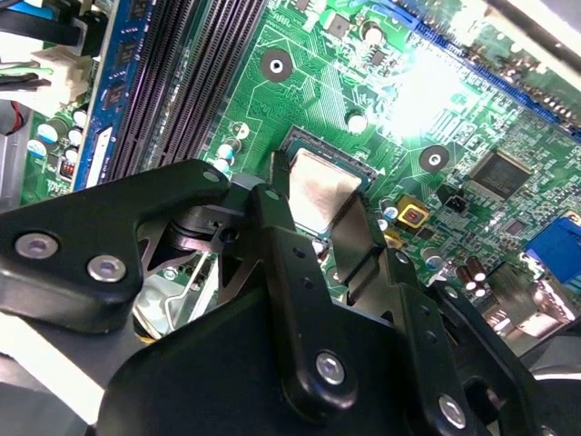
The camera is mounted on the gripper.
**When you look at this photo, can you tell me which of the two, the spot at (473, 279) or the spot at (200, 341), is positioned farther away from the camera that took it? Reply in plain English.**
I'd go with the spot at (473, 279).

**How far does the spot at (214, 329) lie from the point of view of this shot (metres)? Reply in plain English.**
Roughly 0.067 m from the viewpoint.

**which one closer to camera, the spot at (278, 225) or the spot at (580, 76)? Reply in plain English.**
The spot at (580, 76) sits closer.

